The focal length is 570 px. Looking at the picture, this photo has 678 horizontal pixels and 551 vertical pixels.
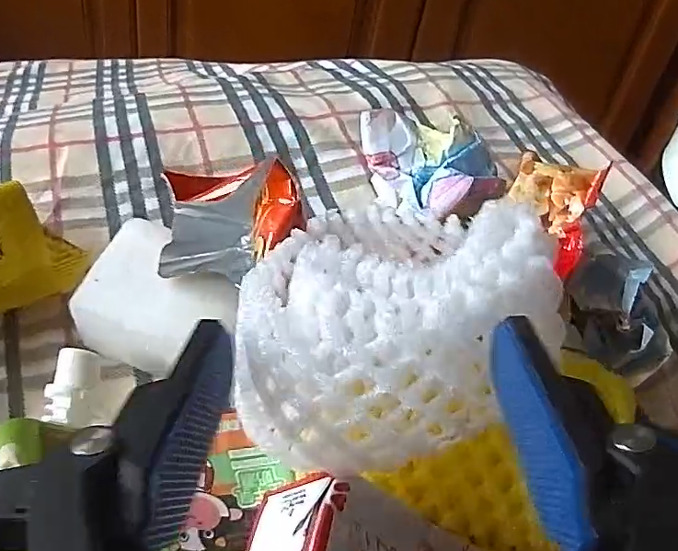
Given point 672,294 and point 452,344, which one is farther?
point 672,294

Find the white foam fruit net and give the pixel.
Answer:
(392,319)

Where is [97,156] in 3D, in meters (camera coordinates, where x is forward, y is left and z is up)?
(0.288, 0.131, 0.060)

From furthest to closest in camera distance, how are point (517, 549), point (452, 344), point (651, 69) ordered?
1. point (651, 69)
2. point (517, 549)
3. point (452, 344)

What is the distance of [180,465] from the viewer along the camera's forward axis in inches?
3.33

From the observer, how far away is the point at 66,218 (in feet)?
0.87

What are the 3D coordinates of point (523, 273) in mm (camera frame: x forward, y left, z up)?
(132, -44, 0)

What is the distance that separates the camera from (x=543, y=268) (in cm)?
13.3

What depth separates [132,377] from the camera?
22.3 cm

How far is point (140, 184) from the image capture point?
0.28m

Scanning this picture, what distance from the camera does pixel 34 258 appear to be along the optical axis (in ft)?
0.70

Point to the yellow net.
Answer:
[475, 485]

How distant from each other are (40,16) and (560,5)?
2.990 ft

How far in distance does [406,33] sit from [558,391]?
0.89 meters

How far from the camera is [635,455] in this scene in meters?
0.07

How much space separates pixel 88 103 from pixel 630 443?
1.136 feet

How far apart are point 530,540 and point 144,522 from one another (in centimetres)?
13.5

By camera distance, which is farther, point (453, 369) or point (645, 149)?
point (645, 149)

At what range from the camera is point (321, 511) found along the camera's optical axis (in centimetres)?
13.3
